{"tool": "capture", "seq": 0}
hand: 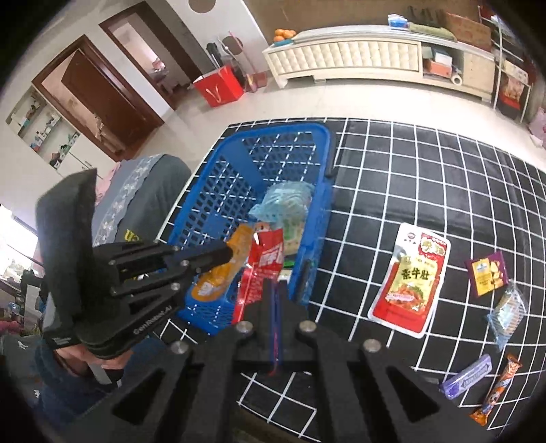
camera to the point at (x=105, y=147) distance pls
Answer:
~1.75m
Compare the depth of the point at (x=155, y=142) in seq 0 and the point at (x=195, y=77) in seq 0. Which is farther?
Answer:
The point at (x=195, y=77) in seq 0
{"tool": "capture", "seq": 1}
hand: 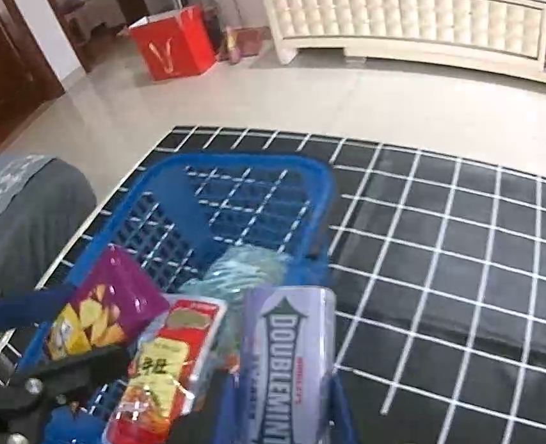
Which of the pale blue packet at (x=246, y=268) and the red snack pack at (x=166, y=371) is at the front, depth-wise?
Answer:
The red snack pack
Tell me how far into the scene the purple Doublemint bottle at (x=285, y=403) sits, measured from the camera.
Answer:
~0.11m
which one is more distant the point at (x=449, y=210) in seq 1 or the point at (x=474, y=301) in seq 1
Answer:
The point at (x=449, y=210) in seq 1
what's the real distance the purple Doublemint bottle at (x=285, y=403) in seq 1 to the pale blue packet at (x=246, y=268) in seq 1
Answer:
~0.21m
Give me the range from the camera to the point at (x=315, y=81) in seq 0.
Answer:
~1.29m
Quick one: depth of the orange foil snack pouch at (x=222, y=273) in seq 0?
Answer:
~0.20m
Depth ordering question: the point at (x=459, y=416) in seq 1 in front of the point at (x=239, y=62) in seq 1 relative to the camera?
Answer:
Yep
